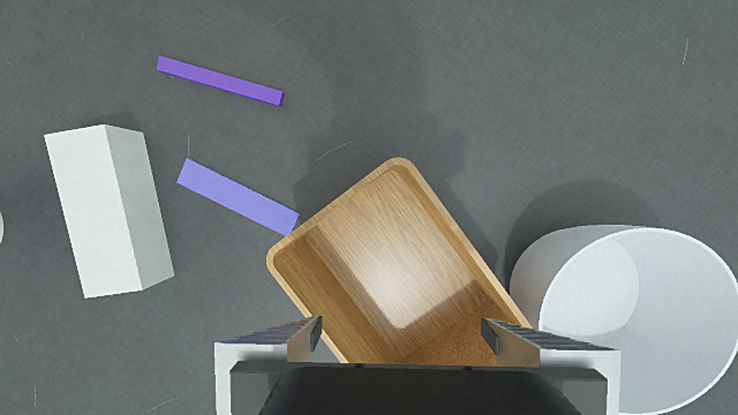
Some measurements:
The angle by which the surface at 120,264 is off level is 0 degrees.
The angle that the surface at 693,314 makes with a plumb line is 7 degrees.
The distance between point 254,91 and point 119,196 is 155 mm.
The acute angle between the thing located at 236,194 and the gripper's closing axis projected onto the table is 27 degrees.
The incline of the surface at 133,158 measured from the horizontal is 90 degrees.
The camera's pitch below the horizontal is 84 degrees.
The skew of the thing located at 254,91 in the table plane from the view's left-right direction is 16 degrees.
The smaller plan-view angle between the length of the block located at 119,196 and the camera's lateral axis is 81 degrees.
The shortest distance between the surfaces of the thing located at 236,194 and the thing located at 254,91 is 76 mm.
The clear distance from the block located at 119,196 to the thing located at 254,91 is 64 mm.
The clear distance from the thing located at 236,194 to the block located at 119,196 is 26 mm.
